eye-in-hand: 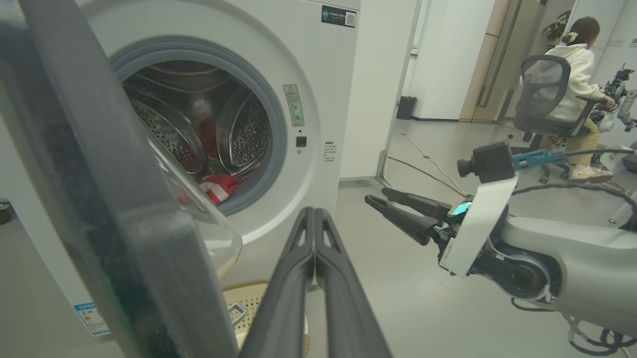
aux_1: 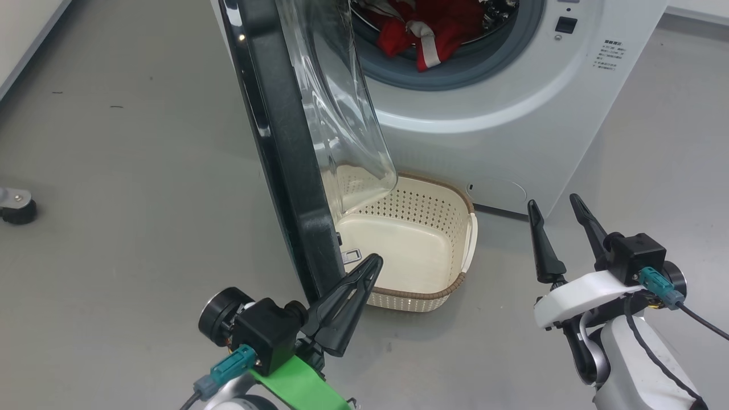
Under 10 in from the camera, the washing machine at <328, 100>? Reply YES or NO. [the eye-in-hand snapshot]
NO.
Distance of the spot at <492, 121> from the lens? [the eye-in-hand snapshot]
Depth: 129.3 in.
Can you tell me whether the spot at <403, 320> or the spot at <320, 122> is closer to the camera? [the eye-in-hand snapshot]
Closer: the spot at <320, 122>
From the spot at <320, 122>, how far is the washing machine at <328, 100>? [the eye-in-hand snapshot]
Close to 1.7 in.
